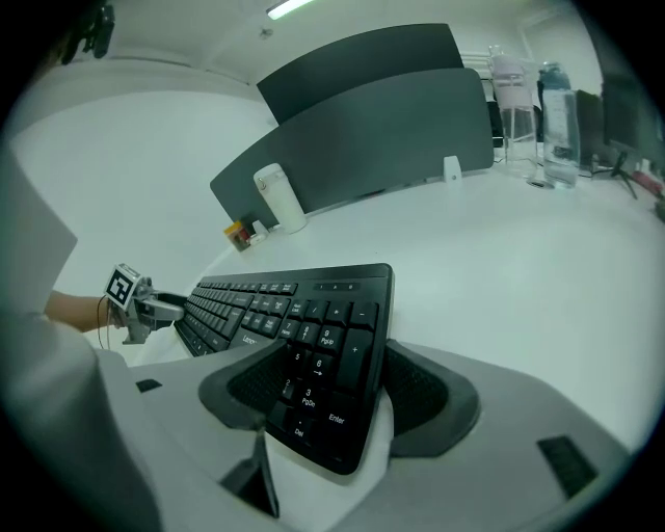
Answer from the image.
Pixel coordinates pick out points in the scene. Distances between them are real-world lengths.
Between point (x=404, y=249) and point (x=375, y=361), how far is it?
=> 14.2 cm
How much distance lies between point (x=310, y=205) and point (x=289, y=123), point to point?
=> 22.0 cm
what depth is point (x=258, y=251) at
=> 41.8 cm
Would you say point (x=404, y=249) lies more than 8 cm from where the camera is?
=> yes
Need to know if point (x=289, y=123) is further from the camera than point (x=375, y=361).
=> yes
